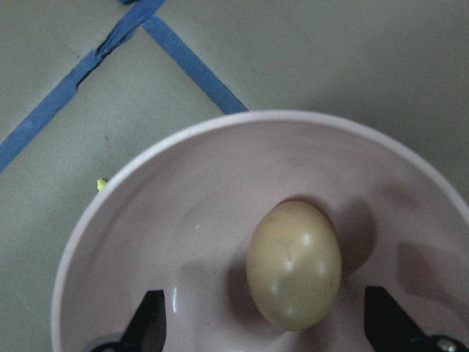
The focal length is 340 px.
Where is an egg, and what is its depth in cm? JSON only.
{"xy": [293, 265], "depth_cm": 14.1}
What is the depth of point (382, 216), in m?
0.15
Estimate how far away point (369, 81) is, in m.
0.17
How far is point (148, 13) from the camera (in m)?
0.17
